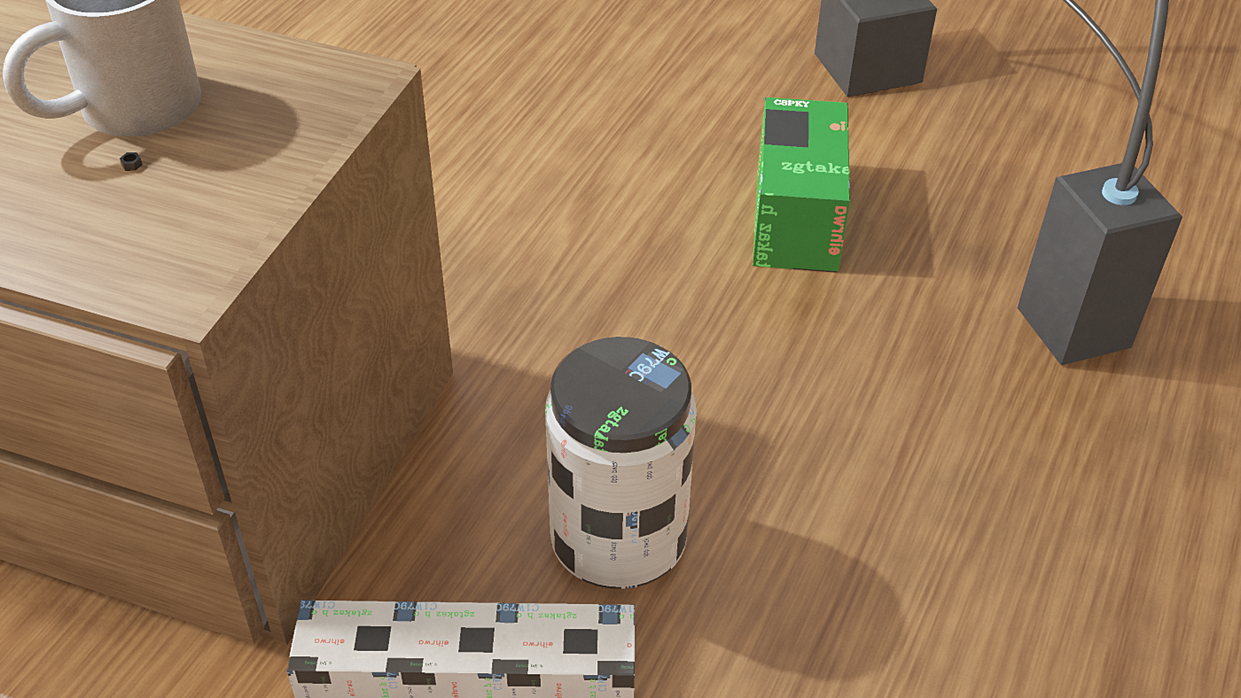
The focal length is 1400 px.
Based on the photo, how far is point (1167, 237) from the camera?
3.106ft

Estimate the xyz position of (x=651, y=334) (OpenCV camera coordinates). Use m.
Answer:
(0.023, -0.011, 1.032)

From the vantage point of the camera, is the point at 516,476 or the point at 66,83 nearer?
the point at 66,83

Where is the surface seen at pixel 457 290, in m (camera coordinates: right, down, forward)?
(-0.124, -0.044, 1.062)

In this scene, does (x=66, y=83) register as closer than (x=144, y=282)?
No

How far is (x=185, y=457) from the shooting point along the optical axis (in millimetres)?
710

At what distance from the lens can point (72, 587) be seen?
870 mm

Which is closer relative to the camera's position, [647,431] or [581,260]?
[647,431]

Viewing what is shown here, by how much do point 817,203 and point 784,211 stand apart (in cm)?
2.6

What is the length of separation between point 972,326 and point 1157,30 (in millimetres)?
250

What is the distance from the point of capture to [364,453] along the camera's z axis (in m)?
0.88

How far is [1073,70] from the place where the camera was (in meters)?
1.28

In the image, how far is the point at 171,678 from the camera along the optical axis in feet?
2.71

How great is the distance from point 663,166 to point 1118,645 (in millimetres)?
536

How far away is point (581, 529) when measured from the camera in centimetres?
83.4

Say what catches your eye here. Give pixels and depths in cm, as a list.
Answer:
- box (462,650): 79.9 cm
- nut (130,161): 74.5 cm

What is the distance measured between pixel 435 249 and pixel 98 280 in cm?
26.3

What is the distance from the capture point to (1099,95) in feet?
4.11
